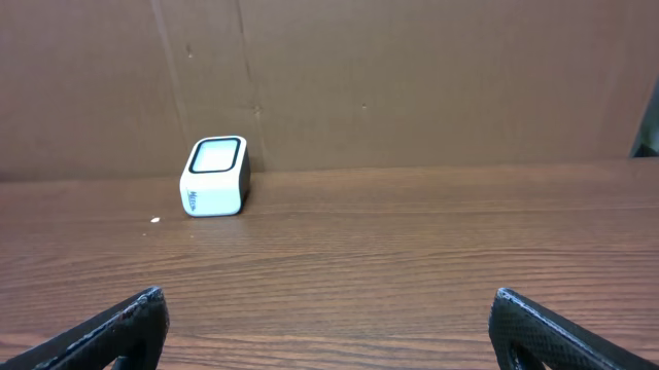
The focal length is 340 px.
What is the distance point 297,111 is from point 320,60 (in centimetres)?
9.9

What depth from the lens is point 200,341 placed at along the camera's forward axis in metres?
0.30

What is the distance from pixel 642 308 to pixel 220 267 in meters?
0.43

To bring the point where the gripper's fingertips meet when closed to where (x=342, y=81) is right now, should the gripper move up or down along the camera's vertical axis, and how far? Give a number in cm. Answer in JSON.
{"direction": "up", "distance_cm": 21.1}

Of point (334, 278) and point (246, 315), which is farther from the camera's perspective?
point (334, 278)

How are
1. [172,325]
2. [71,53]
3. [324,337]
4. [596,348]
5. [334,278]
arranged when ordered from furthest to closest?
1. [71,53]
2. [334,278]
3. [172,325]
4. [324,337]
5. [596,348]

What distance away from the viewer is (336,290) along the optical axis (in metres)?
0.35

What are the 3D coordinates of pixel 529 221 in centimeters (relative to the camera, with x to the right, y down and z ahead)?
(27.1, 5.1, 44.3)

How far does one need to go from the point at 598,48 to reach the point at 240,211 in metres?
0.62

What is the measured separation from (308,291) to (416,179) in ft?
1.02

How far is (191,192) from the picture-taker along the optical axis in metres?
0.49

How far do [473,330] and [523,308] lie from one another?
9.93 inches

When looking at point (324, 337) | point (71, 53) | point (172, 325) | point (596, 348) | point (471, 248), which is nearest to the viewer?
point (596, 348)

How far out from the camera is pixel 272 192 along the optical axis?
57.2cm

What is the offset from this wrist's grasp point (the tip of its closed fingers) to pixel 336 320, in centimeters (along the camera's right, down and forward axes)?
(0.9, 9.5, 22.1)

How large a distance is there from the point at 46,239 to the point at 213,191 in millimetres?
252

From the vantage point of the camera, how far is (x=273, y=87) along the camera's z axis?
0.59m

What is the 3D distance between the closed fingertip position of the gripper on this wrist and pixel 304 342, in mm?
229

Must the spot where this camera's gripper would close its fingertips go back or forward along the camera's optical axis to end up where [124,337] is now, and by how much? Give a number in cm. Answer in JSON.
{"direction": "back", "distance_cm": 1.9}

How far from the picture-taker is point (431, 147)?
619 mm

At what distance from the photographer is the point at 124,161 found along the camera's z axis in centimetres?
67.4

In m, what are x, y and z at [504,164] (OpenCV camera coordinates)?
(0.325, -0.034, 0.610)

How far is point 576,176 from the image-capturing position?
0.55 meters

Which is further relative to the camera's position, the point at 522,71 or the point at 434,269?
the point at 522,71

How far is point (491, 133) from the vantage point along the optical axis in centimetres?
60.0

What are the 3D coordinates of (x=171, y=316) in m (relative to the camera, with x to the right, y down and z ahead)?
(-0.156, 0.134, 0.334)

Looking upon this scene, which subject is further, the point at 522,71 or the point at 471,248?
the point at 522,71
